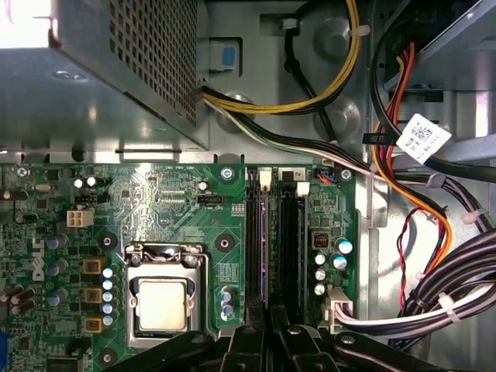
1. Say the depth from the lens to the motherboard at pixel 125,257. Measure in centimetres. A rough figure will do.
That's 19 centimetres.
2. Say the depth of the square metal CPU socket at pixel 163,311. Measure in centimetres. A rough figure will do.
That's 19 centimetres.
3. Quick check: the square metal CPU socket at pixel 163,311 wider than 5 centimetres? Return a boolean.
False
